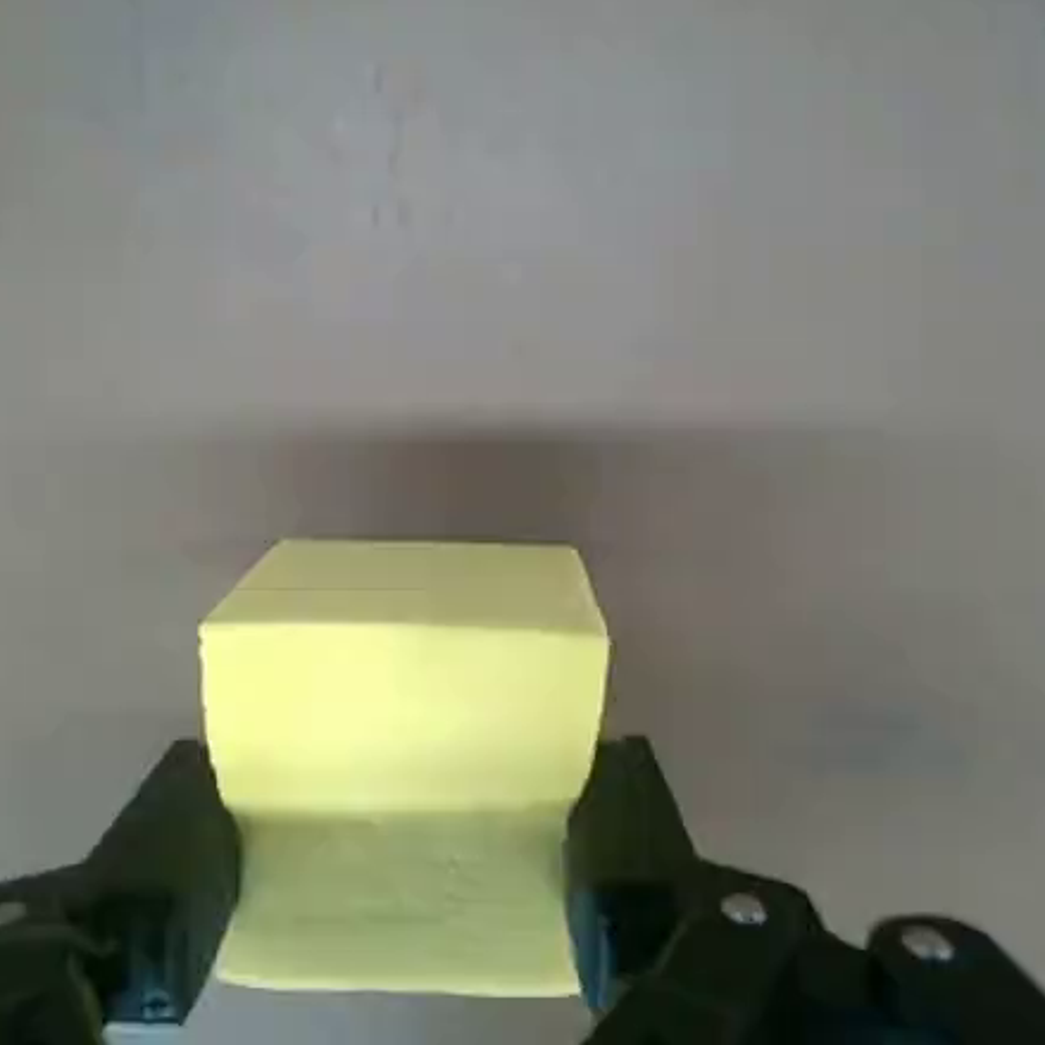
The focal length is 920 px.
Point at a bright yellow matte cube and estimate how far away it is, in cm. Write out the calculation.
Position in the image: (403, 689)
Opposite edges: (214, 761), (587, 772)
Span in pixels = √((587 − 214)² + (772 − 761)²) = 373 px
Real span ≈ 5.1 cm
Distance from the camera = focal length × real span / span in pixels = 920 × 5.1 / 373 = 12.6 cm
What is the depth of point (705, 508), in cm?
20.6
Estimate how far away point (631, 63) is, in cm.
19.1
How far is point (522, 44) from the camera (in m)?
0.190
